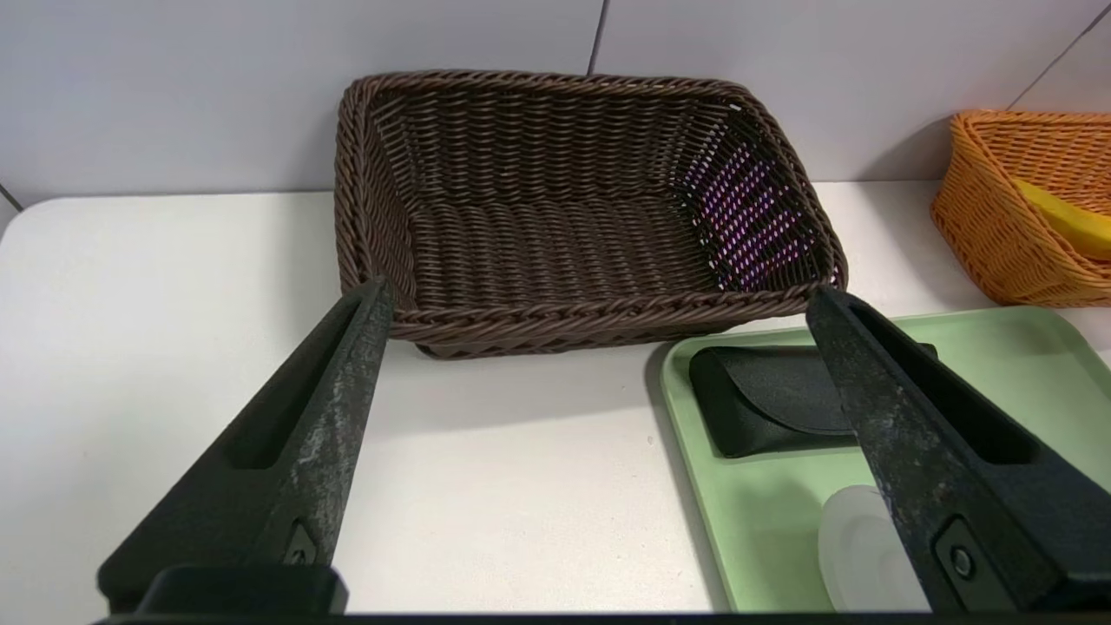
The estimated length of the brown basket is 301 millimeters.
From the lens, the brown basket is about 290 millimeters away.
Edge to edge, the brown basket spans 187 millimeters.
